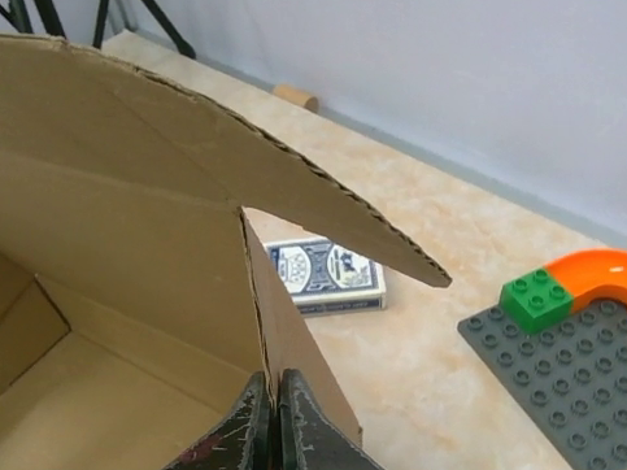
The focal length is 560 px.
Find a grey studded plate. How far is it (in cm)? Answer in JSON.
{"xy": [574, 382], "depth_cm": 33.9}
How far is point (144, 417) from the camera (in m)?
0.365
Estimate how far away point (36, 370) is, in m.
0.389
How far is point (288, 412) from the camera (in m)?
0.113
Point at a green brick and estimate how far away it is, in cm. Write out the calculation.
Position in the image: (539, 301)
Opposite edges: (515, 279), (556, 322)
Size in the image = √((556 − 515)² + (322 − 279)²) = 59 px
Actual size ≈ 3.7 cm
Depth = focal length × actual size ÷ size in the image = 560 × 3.7 ÷ 59 = 35.1 cm
